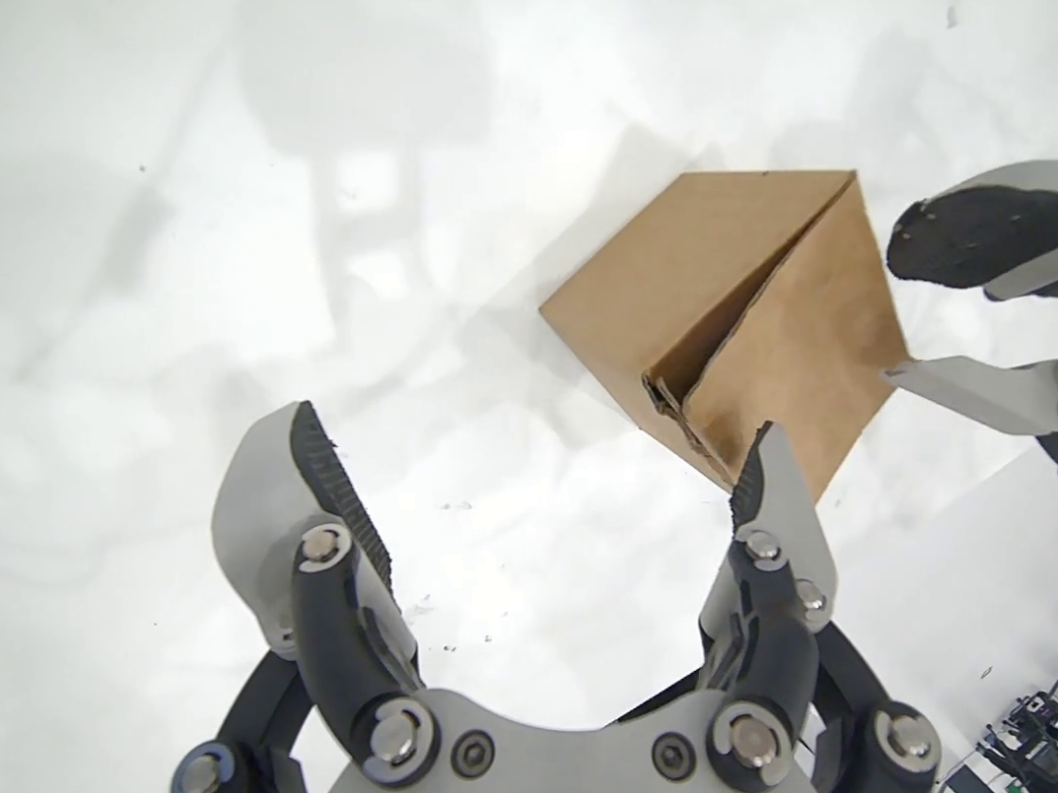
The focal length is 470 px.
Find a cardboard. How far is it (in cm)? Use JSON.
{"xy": [740, 304], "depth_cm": 12.5}
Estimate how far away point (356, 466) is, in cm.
18.8
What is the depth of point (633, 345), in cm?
13.3
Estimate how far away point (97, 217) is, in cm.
12.6
